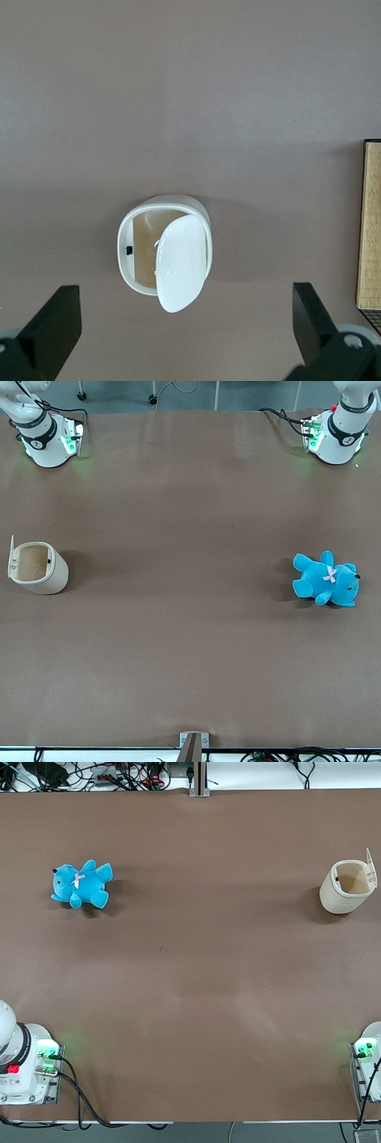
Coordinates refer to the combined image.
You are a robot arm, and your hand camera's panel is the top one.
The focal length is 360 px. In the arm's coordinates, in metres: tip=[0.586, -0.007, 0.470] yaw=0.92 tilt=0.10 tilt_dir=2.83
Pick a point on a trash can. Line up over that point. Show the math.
Trash can: pixel (134, 255)
Spot straight below the gripper: (218, 179)
Offset right in the image ≈ -0.118 m
Offset up in the image ≈ -0.095 m
Image right, in the arm's axes = (cos(yaw), sin(yaw)) = (cos(0.92), sin(0.92)) = (0.606, 0.796)
Image up, in the arm's axes = (-sin(yaw), cos(yaw)) = (-0.796, 0.606)
Move = offset right · image right + offset up · image up = -0.118 · (0.606, 0.796) + (-0.095) · (-0.796, 0.606) = (0.004, -0.151) m
Target = tip + move = (0.586, -0.007) + (0.004, -0.151) = (0.590, -0.158) m
Length of the move = √(0.004² + (-0.151)²) = 0.151 m
Lined up before moving (within 0.02 m)? 0.151 ≥ 0.02, so no
